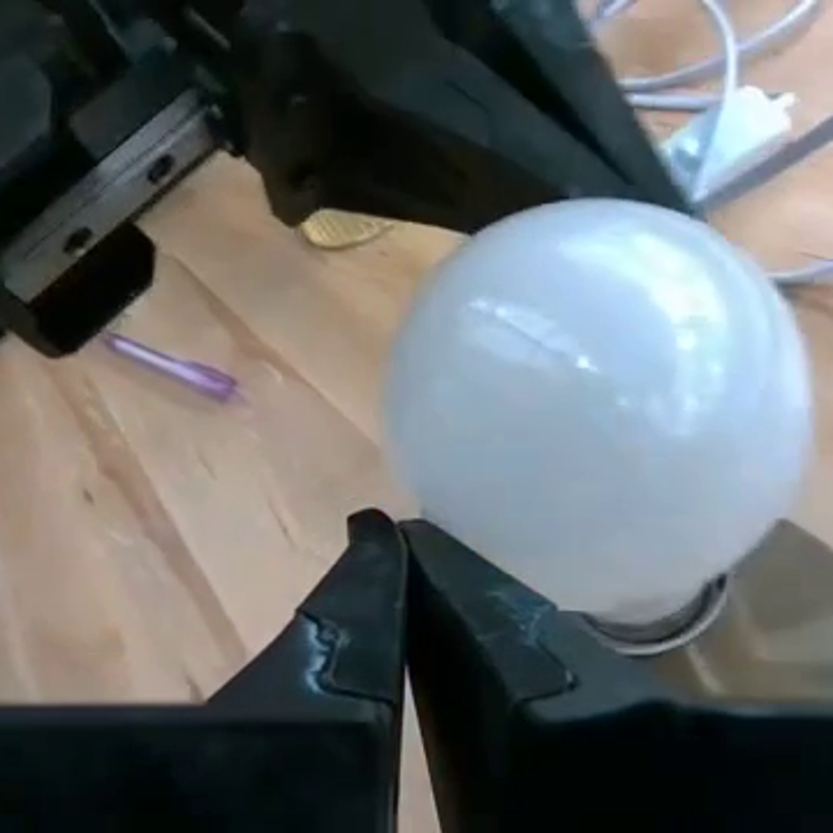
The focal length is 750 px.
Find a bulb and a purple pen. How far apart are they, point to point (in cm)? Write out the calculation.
Bulb: pixel (600, 403), depth ≈ 9.6 cm
Purple pen: pixel (193, 373), depth ≈ 38.6 cm
Offset across the image ≈ 10.8 cm
Depth offset = 38.6 - 9.6 = 29.0 cm
Distance = √(offset across the image² + depth offset²) = √(10.8² + 29.0²) = 30.9 cm
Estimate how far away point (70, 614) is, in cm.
33.3
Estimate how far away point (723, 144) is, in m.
0.283
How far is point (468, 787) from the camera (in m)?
0.072
